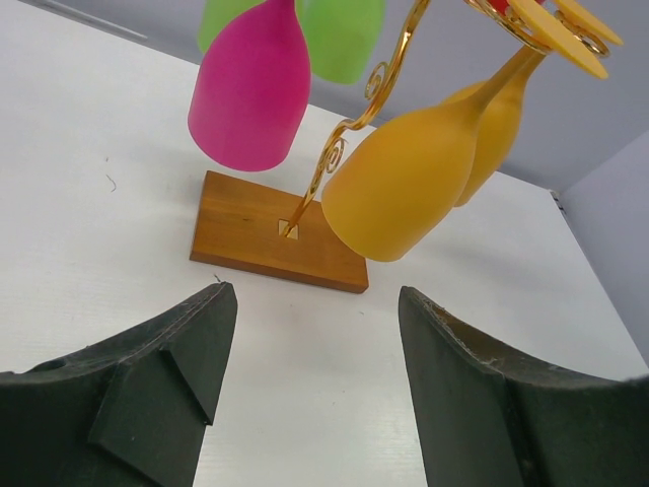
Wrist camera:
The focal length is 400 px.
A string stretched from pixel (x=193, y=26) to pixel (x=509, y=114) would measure 53 cm.
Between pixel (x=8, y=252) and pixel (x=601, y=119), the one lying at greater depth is pixel (x=601, y=119).
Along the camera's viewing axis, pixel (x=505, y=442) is 6 cm out.
